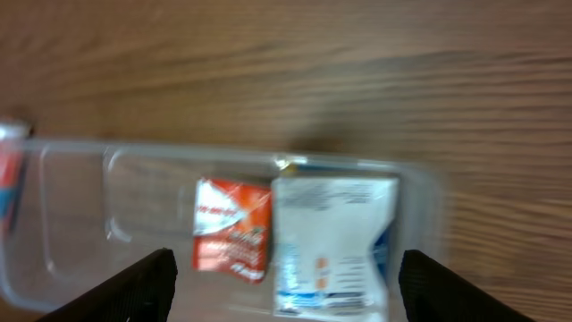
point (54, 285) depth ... 34.3 cm
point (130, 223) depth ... 31.4 cm
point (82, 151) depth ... 31.4 cm
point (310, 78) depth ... 26.3 cm
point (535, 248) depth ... 24.8 cm
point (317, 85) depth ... 26.3 cm
